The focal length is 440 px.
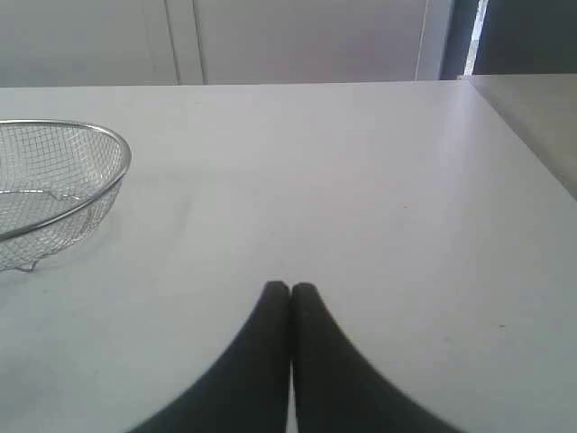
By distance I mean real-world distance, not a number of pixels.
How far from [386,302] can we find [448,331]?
0.148 ft

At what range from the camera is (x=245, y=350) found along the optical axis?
83mm

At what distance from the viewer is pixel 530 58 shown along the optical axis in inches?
36.79

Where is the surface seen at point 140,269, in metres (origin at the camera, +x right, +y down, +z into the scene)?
(-0.119, 0.057, 0.359)

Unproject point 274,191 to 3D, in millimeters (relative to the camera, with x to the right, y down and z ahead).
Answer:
(-14, -6, 450)

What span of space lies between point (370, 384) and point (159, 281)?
11.79 inches

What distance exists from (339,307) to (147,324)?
5.35 inches

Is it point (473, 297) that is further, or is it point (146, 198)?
point (146, 198)

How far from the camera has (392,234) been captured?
1.277 feet

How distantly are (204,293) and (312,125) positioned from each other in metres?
0.311

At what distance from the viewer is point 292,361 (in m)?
0.100

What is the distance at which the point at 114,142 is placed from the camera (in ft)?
1.415

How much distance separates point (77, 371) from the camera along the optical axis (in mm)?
282

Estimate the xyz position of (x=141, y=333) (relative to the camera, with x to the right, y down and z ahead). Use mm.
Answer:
(-100, 93, 306)

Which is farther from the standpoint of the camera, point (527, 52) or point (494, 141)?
point (527, 52)

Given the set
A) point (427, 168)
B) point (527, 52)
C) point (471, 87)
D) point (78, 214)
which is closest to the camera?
point (78, 214)

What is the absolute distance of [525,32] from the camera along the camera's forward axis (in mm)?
938

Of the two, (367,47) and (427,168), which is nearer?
(427,168)

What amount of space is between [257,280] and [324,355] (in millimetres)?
269

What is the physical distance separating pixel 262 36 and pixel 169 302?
3.010ft

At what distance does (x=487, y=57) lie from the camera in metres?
1.049

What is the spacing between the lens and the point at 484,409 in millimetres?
256

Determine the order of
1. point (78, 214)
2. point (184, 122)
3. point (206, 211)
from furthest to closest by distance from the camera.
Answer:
1. point (184, 122)
2. point (206, 211)
3. point (78, 214)
